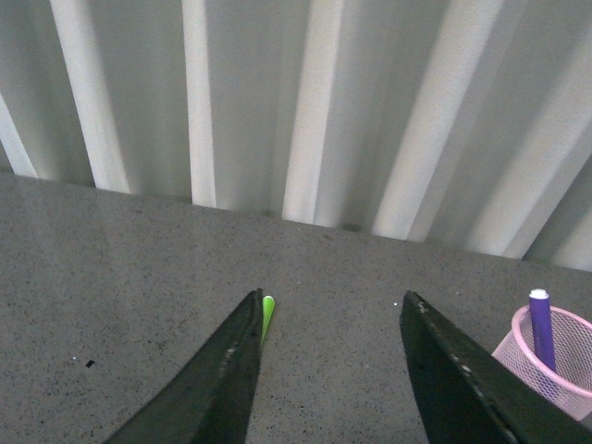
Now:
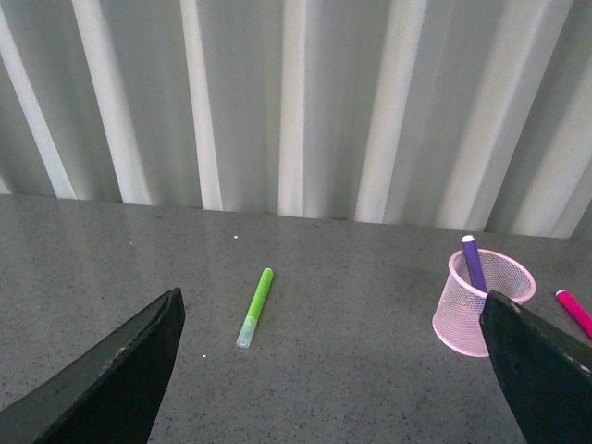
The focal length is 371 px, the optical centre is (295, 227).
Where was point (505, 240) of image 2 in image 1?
[550, 274]
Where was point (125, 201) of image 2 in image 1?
[98, 185]
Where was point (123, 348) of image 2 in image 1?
on the gripper
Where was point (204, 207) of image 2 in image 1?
[194, 202]
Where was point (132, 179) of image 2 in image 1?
[108, 162]
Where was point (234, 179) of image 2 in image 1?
[233, 173]
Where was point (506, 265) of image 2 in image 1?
[585, 331]
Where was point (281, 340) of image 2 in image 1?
[281, 406]
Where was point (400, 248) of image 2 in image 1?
[429, 276]
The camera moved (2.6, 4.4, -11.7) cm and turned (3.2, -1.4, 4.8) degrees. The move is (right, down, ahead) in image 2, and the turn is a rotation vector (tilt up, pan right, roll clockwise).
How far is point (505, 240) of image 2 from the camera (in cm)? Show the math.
Same point in image 1: (550, 274)
Lens distortion: small
Corrected for the turn = (550, 274) rotated by (-3.2, 1.4, -4.8) degrees = (569, 274)
Disparity in x = 569 - 505 = 64 px
Pixels from centre = 569 - 295 = 274 px
Depth = (focal length × move right - pixels from centre × move ahead) / disparity = (371 × 2.6 - 274 × (-11.7)) / 64 = (964.6 - (-3205.8)) / 64 = 4170.4 / 64 = 65.2 cm
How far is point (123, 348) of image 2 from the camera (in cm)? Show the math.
Same point in image 1: it moves with the camera, so can't triangulate
Depth ≈ 7.3 cm
